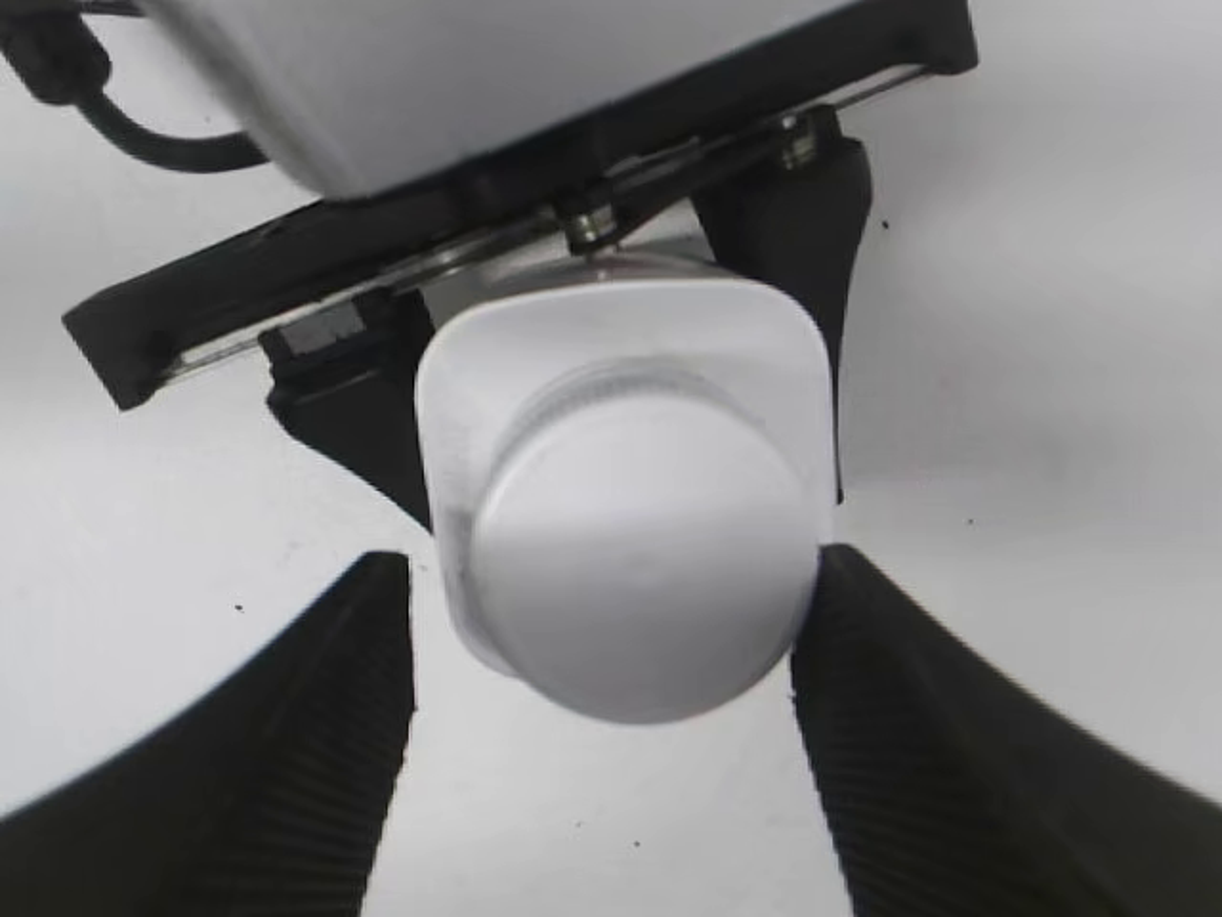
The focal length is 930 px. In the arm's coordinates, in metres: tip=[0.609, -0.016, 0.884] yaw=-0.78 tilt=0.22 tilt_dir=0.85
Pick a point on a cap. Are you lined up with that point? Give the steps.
Cap: at (638, 575)
Where the gripper would land: (606, 619)
Gap right in the image ≈ 0.003 m
Gap up in the image ≈ 0.013 m
Image right, in the arm's axes = (cos(yaw), sin(yaw)) = (cos(-0.78), sin(-0.78)) = (0.711, -0.703)
Image up, in the arm's axes = (-sin(yaw), cos(yaw)) = (0.703, 0.711)
Move = gap right * image right + gap up * image up = 0.003 * (0.711, -0.703) + 0.013 * (0.703, 0.711) = (0.011, 0.007) m
New position = tip + move = (0.609, -0.016) + (0.011, 0.007) = (0.620, -0.009) m
Length of the move = sqrt(0.011^2 + 0.007^2) = 0.013 m
Lined up (within 0.02 m)? 0.013 < 0.02, so yes
